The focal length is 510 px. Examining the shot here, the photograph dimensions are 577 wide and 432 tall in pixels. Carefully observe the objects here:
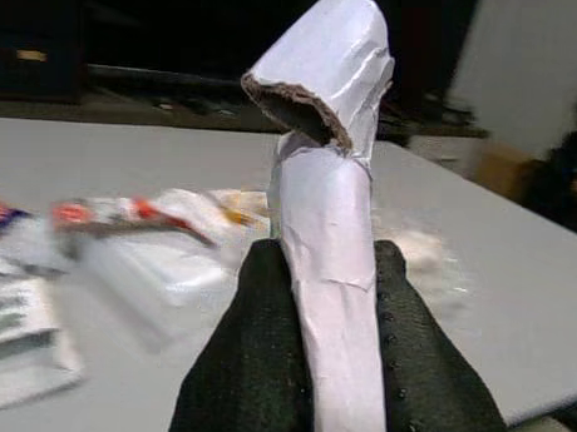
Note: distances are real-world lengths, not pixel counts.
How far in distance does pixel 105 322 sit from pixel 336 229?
34.4 cm

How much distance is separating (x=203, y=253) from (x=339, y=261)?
0.38 meters

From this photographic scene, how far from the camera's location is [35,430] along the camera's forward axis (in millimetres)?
281

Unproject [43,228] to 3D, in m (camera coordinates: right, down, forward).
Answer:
(-0.202, 0.010, 0.415)

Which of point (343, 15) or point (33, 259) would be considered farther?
point (33, 259)

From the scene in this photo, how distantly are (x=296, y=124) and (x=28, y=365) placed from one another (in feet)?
0.98

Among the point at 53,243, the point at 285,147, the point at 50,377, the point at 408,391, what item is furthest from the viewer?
the point at 53,243

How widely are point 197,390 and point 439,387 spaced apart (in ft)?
0.09

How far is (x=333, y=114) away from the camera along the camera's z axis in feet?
0.28

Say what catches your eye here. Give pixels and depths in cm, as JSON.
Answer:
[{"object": "white wrapper", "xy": [329, 179], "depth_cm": 8.0}]

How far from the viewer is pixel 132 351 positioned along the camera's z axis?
35.5 centimetres

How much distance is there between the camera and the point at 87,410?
30.1cm

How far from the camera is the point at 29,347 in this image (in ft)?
1.06

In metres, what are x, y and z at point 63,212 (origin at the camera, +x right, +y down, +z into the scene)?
(-0.196, -0.003, 0.439)

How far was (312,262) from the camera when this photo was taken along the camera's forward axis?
0.233 feet

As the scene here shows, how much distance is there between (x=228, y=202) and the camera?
0.53 m

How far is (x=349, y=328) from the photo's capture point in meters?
0.06

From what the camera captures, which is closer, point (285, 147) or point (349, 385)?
point (349, 385)
